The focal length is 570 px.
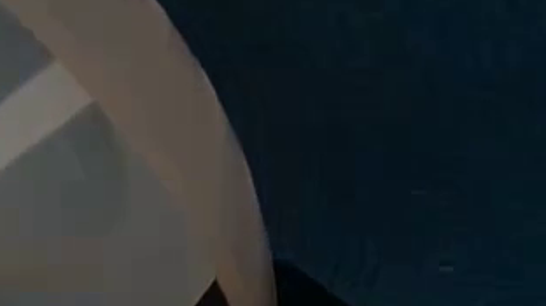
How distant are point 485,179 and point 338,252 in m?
0.04

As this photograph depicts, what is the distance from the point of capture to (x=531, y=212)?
13.1 centimetres

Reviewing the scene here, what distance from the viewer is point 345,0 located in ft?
0.42

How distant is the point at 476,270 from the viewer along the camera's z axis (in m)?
0.14

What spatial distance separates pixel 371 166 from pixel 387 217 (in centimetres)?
1.3

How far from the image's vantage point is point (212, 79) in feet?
0.45

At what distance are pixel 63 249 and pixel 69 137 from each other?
0.03 m

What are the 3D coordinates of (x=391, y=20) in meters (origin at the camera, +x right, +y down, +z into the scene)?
(0.025, -0.029, 0.129)

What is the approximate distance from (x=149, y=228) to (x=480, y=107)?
80 mm

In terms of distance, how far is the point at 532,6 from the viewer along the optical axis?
0.407ft

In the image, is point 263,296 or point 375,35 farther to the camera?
point 375,35

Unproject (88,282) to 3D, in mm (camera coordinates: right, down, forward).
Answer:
(-48, 33, 141)

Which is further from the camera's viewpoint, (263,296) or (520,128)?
(520,128)

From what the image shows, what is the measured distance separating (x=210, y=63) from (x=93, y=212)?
0.05m

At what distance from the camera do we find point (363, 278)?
0.14 metres

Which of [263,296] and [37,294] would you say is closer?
[263,296]

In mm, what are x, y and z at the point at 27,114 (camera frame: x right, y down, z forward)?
(-60, -9, 133)

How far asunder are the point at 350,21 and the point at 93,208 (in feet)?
0.25

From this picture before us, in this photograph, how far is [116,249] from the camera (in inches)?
5.42

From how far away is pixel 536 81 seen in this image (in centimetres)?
12.6

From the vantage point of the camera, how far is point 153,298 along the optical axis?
0.14 meters
